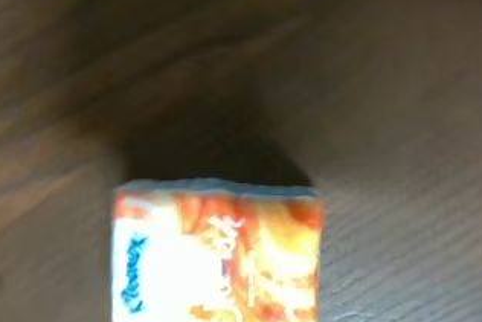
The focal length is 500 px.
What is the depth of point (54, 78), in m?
0.20
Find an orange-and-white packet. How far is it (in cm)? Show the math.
Position in the image: (215, 238)
Opposite edges: (111, 256), (317, 266)
Size in the image = sqrt((317 - 111)^2 + (266 - 256)^2) = 206 px
Physical size ≈ 6.8 cm
Distance = focal length * physical size / size in the image = 500 * 6.8 / 206 = 16.5 cm
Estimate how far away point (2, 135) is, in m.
0.20
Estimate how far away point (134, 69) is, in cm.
19.1
